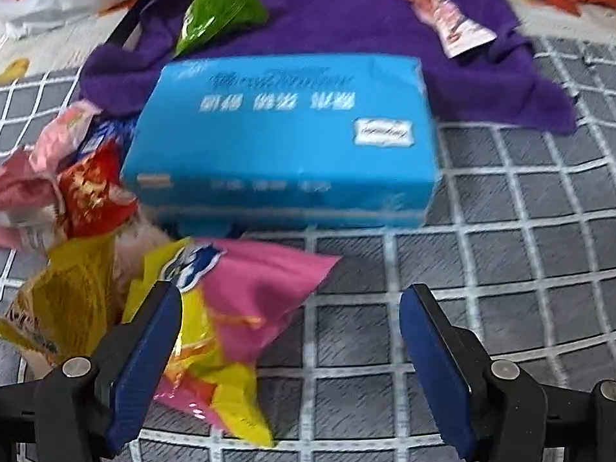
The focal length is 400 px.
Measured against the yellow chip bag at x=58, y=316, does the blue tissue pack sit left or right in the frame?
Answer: right
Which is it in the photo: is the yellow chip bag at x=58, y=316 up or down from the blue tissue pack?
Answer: down
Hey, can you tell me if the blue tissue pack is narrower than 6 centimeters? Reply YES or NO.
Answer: NO
